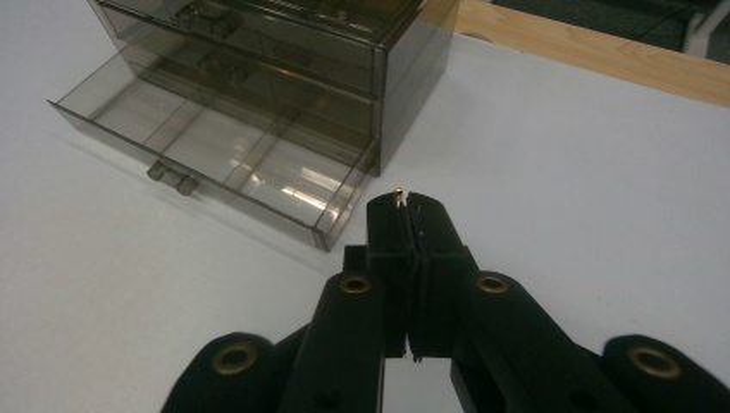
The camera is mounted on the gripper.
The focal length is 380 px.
Looking at this photo, is the spot at pixel (529, 276) farther from the camera than the open drawer located at (233, 155)? Return a boolean.

False

Determine whether the spot at pixel (524, 203) is located at a distance greater than 40 cm from the camera. Return a boolean.

False

Not the pixel distance, the real one: how far is the spot at pixel (529, 276) from the open drawer located at (233, 155)?

Close to 21.7 cm.

